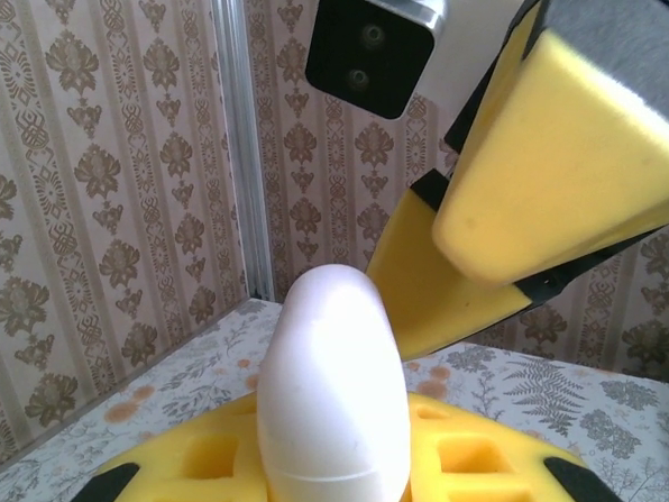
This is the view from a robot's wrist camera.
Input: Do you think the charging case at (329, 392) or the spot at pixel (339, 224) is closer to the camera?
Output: the charging case at (329, 392)
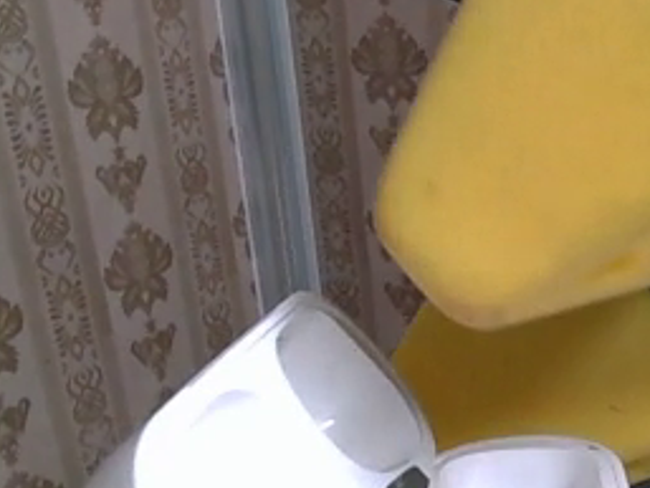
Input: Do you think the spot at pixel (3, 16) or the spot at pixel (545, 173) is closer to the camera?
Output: the spot at pixel (545, 173)
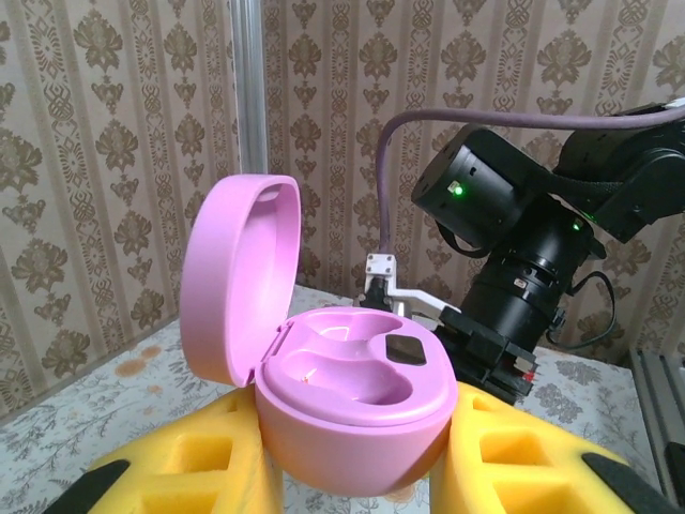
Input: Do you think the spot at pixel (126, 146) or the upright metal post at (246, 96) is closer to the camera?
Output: the spot at pixel (126, 146)
